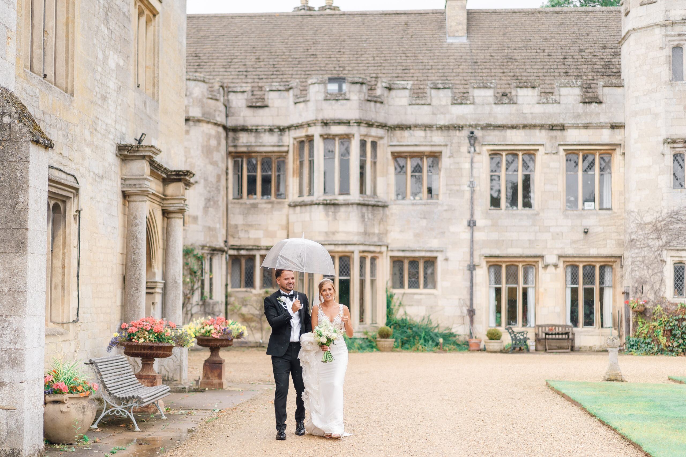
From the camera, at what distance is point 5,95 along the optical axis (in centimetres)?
614

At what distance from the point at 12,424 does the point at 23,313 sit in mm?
856

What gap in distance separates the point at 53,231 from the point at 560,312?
1382cm

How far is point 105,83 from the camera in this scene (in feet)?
31.1

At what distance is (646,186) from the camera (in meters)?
18.3

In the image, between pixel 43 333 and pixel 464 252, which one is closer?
pixel 43 333

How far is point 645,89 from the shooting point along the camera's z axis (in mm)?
18406

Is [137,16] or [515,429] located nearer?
[515,429]

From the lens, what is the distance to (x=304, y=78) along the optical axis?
20594 millimetres

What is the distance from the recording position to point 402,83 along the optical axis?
19.2 m

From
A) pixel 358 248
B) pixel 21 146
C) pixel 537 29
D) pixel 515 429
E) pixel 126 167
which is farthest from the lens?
pixel 537 29

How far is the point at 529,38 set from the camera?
2153cm

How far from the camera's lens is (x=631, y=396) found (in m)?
10.2

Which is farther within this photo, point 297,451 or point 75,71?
point 75,71

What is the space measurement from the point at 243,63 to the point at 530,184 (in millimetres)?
8583

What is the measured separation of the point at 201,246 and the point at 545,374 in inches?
355

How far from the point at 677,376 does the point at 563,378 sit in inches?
74.0

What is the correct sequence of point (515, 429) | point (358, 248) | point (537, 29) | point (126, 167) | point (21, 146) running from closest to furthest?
point (21, 146), point (515, 429), point (126, 167), point (358, 248), point (537, 29)

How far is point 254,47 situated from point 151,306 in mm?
12103

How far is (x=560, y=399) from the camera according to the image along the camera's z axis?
1014 cm

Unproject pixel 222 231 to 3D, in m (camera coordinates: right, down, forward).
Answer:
(-3.08, 0.07, 19.38)

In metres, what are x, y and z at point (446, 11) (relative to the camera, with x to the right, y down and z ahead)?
(3.01, -6.31, 22.02)

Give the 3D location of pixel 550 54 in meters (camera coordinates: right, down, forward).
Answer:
(5.72, -4.80, 20.89)
